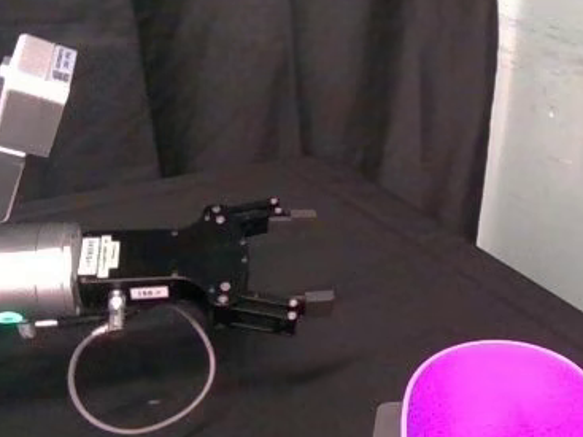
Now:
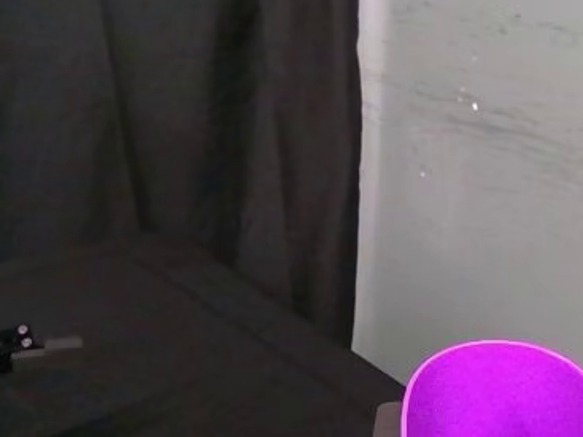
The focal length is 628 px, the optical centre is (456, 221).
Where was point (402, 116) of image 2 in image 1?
[534, 59]
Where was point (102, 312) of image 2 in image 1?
hidden
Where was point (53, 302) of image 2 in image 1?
hidden
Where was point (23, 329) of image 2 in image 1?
[274, 201]
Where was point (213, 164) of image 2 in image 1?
[365, 97]
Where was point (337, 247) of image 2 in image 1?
[466, 179]
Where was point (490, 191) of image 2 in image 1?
out of view
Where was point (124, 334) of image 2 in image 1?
[306, 233]
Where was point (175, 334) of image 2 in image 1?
[347, 236]
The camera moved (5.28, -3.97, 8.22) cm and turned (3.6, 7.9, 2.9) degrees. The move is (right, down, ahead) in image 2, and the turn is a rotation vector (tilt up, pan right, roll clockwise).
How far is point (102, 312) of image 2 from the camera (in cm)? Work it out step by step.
In image 1: hidden, so can't triangulate
Estimated depth: about 61.9 cm
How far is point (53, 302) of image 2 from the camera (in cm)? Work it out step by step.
In image 1: hidden, so can't triangulate
Estimated depth: about 62.8 cm
